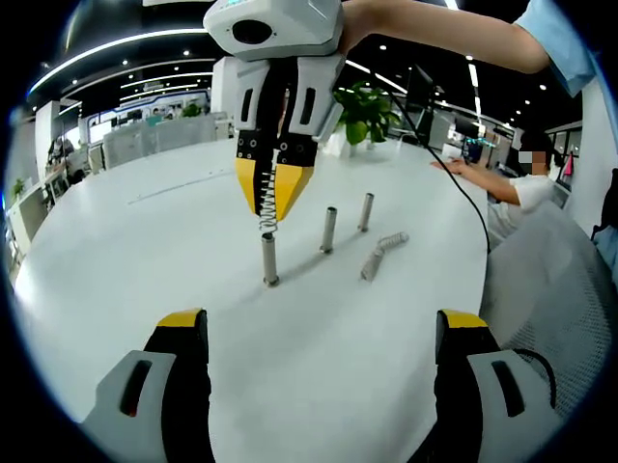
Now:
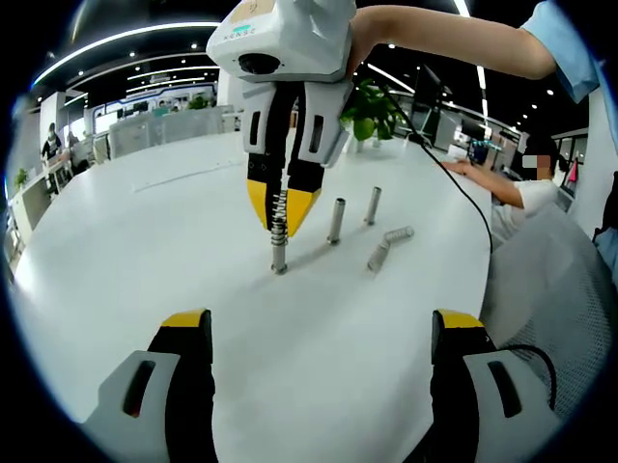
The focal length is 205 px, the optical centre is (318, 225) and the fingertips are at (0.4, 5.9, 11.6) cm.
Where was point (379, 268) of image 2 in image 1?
[373, 276]
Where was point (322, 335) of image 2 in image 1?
[316, 345]
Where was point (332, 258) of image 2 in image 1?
[325, 267]
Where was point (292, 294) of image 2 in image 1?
[286, 305]
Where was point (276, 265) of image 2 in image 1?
[268, 278]
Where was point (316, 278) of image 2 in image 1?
[310, 288]
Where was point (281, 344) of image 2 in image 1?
[276, 355]
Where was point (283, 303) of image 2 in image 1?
[276, 315]
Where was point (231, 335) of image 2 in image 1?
[226, 344]
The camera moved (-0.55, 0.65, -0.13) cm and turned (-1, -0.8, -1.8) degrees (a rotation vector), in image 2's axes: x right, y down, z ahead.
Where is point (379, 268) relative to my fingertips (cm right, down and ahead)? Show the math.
In image 1: (373, 276)
Lens distortion: small
Without the rotation = (373, 276) rotated by (1, 0.8, 1.8) degrees = (374, 274)
Parallax in y = 274 - 268 = 6 px, too small to triangulate
Estimated depth ≈ 22.2 cm
Right of the camera ≈ 7.0 cm
Down from the camera ≈ 4.9 cm
Offset = (right, down, depth) - fingertips = (7.0, 4.9, 22.2) - (0.4, 5.9, 11.6) = (6.6, -1.0, 10.6) cm
Would closing now pinch that exact spot? no
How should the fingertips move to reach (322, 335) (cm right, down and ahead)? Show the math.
In image 1: (316, 345)
Lens distortion: too large to triangulate
Estimated depth ≈ 14.8 cm
Right of the camera ≈ 0.3 cm
Down from the camera ≈ 8.8 cm
Offset = (right, down, depth) - fingertips = (0.3, 8.8, 14.8) - (0.4, 5.9, 11.6) = (-0.1, 2.9, 3.2) cm
Would closing now pinch that exact spot? no
